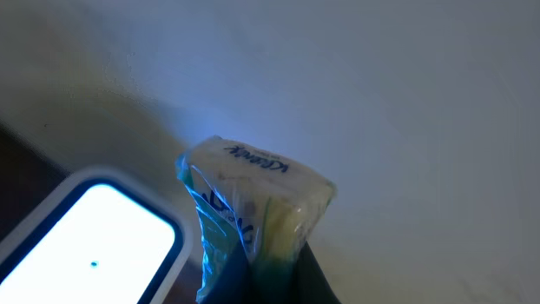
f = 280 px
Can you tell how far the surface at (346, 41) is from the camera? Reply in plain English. The camera is 154mm from the surface at (346, 41).
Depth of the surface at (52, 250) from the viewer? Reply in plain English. I'd say 150mm.
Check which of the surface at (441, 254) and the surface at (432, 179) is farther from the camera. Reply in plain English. The surface at (441, 254), by depth.
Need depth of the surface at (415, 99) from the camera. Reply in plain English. Its depth is about 164mm.
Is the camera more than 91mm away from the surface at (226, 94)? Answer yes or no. Yes.
